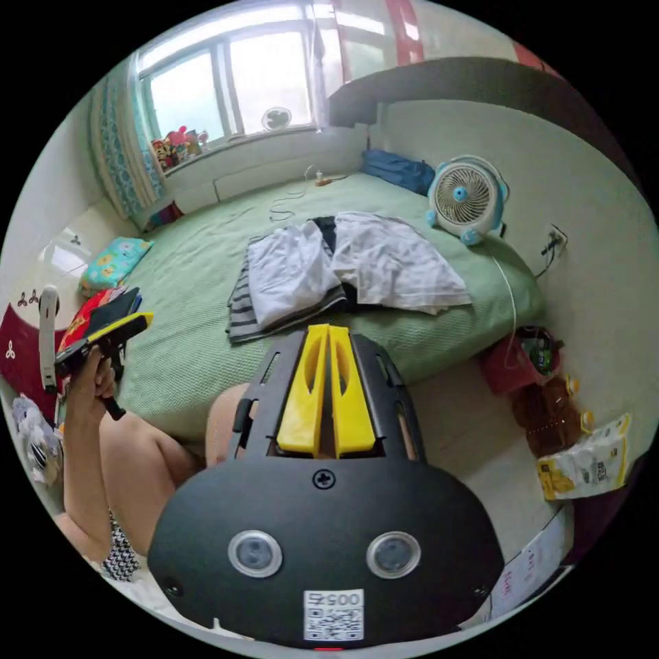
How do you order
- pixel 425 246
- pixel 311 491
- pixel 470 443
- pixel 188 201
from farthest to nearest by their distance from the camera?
pixel 188 201
pixel 470 443
pixel 425 246
pixel 311 491

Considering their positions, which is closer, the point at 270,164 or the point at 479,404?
the point at 479,404

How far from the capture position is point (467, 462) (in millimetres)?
525

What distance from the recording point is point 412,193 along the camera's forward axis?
783 mm

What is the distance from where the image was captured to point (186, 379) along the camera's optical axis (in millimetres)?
320

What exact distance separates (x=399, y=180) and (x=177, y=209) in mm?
1588

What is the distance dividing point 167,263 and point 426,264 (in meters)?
0.946

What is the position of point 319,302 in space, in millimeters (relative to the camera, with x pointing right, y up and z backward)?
(-20, 54, -337)

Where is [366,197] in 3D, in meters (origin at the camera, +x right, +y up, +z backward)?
(0.166, 0.624, -0.750)

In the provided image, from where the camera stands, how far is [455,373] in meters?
0.741

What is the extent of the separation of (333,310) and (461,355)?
11.38 inches

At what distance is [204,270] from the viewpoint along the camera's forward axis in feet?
1.695

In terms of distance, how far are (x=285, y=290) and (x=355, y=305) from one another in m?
0.134

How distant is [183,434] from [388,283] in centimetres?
54.7

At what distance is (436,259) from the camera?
0.393 metres

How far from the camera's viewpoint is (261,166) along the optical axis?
3.349ft

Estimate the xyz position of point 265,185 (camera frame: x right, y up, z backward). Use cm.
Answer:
(-49.1, 110.2, -113.5)

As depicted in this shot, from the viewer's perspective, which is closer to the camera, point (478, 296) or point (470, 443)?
point (478, 296)

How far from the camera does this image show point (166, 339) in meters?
0.380

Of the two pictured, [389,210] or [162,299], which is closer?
[162,299]

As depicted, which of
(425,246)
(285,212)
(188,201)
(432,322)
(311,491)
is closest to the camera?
(311,491)

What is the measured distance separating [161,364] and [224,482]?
47.6 centimetres

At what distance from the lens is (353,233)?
39.8cm
